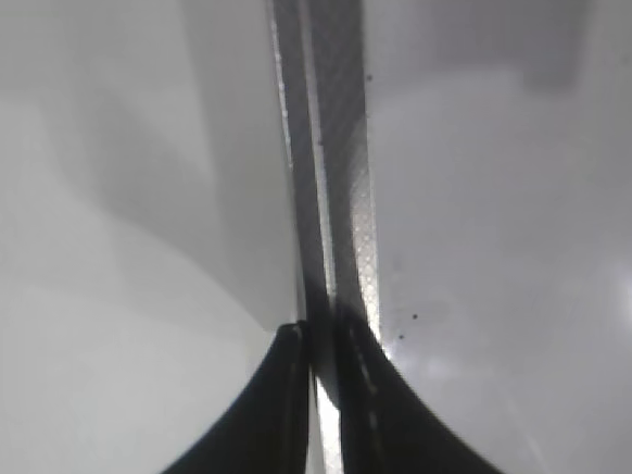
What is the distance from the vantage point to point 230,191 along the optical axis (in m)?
0.107

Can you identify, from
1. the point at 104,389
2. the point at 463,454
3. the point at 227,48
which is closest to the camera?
the point at 463,454

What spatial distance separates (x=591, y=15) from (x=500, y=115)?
2.4cm

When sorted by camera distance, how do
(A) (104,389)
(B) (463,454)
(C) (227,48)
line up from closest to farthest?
(B) (463,454)
(C) (227,48)
(A) (104,389)

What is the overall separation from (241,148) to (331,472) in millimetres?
85

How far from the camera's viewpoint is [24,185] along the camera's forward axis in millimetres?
102

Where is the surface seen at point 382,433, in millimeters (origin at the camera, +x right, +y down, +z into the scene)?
(9, 28, 77)

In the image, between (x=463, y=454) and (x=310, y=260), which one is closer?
(x=463, y=454)

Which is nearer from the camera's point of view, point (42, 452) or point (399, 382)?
point (399, 382)

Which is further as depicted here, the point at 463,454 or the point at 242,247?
the point at 242,247

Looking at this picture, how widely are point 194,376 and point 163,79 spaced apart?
0.067m

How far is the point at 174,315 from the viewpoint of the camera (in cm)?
11.7

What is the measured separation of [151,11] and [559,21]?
0.243 ft

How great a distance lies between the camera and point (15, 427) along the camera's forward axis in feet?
0.407

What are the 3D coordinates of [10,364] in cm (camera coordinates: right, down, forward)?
(-6.6, 2.8, 11.7)

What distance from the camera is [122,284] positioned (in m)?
0.112

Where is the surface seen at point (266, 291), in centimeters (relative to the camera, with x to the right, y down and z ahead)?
(-1.1, 1.2, 11.9)

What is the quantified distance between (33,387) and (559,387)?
5.09 inches

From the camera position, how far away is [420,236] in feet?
0.381

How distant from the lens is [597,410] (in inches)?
5.84

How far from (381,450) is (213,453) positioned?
2.2 cm

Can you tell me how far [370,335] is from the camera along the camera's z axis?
0.110 meters

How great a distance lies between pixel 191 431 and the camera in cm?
13.1
